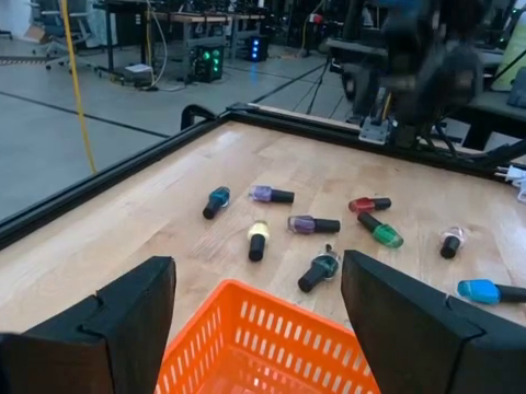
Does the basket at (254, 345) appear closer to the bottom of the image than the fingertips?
yes
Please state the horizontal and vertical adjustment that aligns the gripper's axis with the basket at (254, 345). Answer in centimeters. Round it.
right 1 cm / down 14 cm
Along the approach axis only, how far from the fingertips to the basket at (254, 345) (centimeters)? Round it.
12 cm
